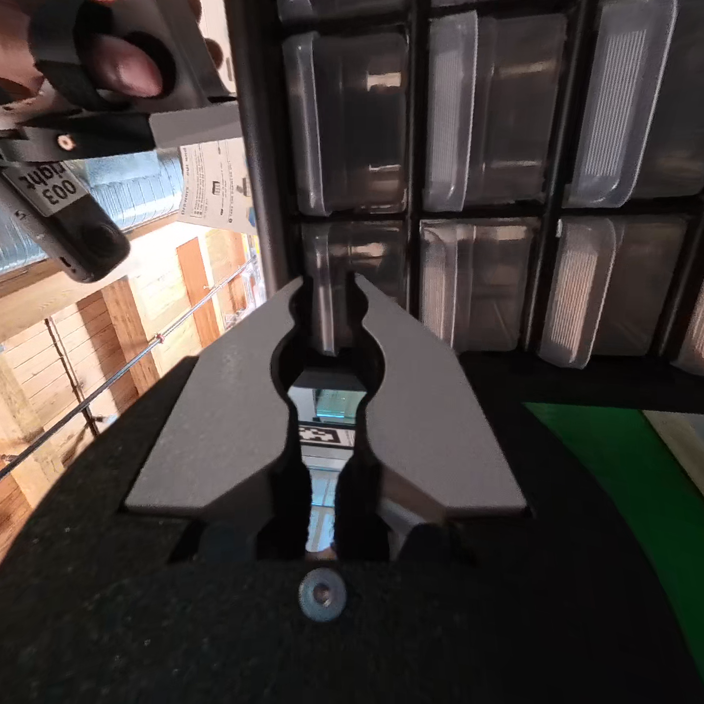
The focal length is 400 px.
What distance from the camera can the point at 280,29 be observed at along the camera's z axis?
0.12m

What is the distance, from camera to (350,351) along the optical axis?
17.0 cm

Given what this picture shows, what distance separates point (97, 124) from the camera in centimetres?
16.1

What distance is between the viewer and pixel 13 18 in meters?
0.14

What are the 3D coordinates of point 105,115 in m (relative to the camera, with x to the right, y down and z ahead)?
(-0.111, -0.107, 0.162)

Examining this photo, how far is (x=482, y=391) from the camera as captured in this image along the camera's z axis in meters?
0.09

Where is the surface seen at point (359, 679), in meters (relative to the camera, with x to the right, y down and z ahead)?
(0.001, 0.035, 0.046)

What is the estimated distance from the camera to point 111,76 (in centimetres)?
14.9

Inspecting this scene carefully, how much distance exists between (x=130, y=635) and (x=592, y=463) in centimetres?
25.7

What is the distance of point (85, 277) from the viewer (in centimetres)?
24.0

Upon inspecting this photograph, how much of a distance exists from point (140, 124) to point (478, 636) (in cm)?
20.9

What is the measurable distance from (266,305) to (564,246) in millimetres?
105

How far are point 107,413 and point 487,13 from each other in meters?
4.11

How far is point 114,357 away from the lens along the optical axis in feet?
11.51

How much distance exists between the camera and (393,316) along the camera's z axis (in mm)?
111

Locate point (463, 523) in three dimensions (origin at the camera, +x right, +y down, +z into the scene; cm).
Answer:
(1.7, 2.6, 6.6)

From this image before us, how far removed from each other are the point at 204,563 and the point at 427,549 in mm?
31
